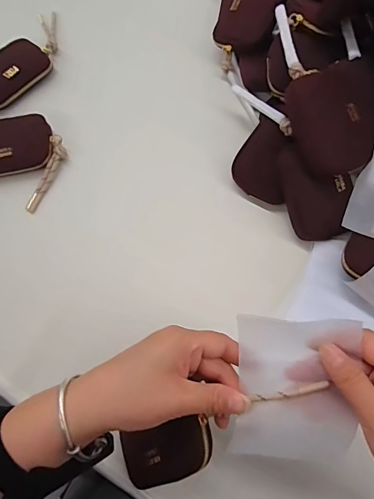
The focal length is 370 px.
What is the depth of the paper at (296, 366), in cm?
28.4
